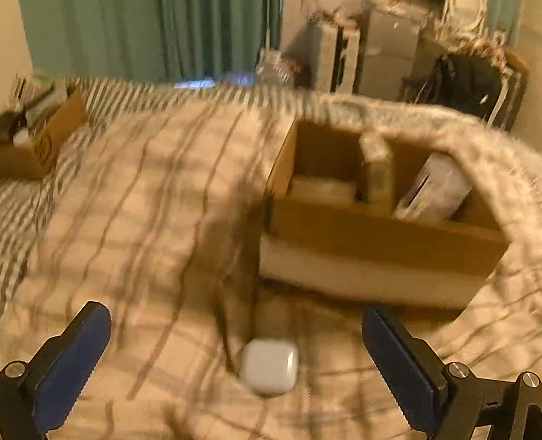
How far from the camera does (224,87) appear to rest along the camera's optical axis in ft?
1.92

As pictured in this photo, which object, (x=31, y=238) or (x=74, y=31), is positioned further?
(x=74, y=31)

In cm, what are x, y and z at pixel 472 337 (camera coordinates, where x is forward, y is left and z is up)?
(24.2, -20.7, -11.7)

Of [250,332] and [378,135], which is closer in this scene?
[250,332]

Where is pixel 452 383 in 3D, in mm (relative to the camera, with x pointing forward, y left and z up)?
(61, -49, -42)

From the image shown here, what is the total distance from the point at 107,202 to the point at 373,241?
0.28 meters

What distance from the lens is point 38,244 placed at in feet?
0.94

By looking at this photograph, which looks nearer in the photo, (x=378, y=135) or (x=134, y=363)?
(x=134, y=363)

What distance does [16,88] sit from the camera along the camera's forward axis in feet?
1.31

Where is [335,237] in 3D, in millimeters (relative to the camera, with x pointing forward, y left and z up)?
(220, -48, -12)

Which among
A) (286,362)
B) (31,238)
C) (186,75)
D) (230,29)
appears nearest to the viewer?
(286,362)

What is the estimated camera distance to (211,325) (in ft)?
0.87

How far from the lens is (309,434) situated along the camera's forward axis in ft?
0.67

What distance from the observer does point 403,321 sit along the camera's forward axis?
0.26 meters

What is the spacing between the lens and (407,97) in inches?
63.22

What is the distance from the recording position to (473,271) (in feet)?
0.72

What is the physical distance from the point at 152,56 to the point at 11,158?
1.79 m

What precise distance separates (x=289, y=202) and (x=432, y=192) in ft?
0.59

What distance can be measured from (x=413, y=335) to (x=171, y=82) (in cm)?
248.7

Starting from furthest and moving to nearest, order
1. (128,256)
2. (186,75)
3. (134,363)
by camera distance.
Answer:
(186,75)
(128,256)
(134,363)

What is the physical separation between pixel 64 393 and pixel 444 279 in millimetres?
265

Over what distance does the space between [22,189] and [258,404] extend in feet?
1.70

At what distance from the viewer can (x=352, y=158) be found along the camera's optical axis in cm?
36.5
